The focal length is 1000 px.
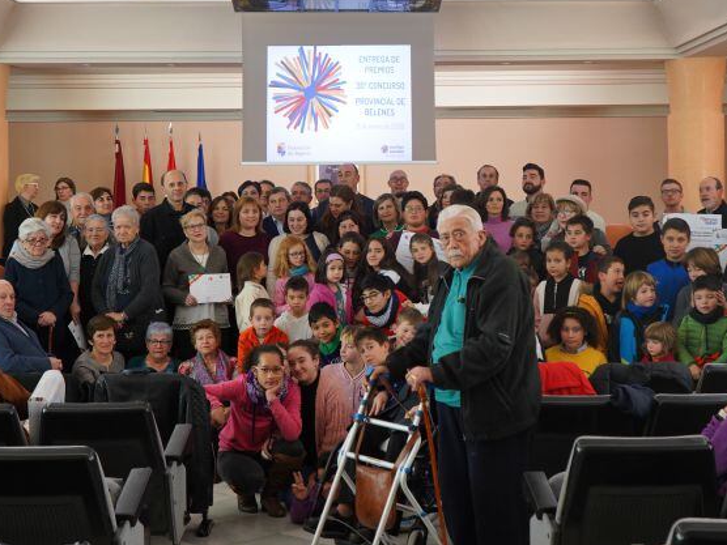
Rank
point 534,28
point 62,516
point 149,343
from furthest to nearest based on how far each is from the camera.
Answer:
point 534,28 > point 149,343 > point 62,516

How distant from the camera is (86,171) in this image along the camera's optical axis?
43.7ft

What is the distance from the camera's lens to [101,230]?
7.07m

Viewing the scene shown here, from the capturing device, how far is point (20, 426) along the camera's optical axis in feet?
11.6

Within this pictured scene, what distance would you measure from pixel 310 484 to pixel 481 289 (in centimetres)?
179

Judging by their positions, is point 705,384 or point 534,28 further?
point 534,28

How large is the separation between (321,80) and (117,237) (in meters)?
3.01

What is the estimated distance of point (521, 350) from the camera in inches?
151

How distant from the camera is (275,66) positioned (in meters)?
8.95

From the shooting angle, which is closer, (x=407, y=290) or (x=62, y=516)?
(x=62, y=516)

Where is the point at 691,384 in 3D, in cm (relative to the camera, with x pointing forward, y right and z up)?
(470, 153, -52)

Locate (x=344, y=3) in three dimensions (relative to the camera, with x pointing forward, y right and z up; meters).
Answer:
(8.46, -0.16, 2.32)

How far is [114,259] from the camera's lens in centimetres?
665

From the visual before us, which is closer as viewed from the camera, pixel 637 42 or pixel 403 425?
pixel 403 425

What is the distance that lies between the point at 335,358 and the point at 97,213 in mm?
2848

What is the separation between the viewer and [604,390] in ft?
15.5

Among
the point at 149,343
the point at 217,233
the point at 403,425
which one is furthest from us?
the point at 217,233

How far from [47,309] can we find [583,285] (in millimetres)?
3422

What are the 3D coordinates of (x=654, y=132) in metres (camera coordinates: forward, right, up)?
(13.60, 3.99, 1.92)

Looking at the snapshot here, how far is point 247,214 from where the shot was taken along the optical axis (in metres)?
7.44

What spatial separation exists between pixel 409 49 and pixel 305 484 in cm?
499

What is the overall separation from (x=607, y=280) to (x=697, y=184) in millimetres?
4400

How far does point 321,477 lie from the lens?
462 cm
